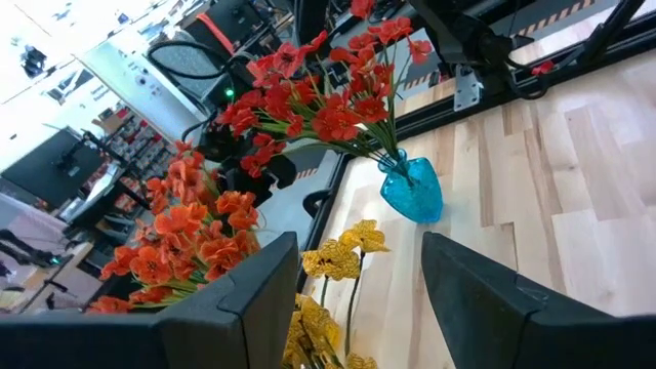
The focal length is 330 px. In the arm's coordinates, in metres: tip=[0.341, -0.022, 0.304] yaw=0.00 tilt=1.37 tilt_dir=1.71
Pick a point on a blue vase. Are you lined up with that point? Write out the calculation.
Blue vase: at (414, 190)
Going straight down, the gripper lands: below the image
Offset right in the image ≈ -0.019 m
Offset up in the image ≈ 0.327 m
Image right, in the arm's axes = (cos(yaw), sin(yaw)) = (cos(0.00), sin(0.00)) = (1.000, 0.000)
Image up, in the arm's axes = (-sin(yaw), cos(yaw)) = (0.000, 1.000)
Move = offset right × image right + offset up × image up = -0.019 × (1.000, 0.000) + 0.327 × (0.000, 1.000) = (-0.019, 0.327) m
Target = tip + move = (0.341, -0.022) + (-0.019, 0.327) = (0.322, 0.305) m
Distance to move = √((-0.019)² + 0.327²) = 0.328 m
Lined up (within 0.02 m)? 0.328 ≥ 0.02, so no
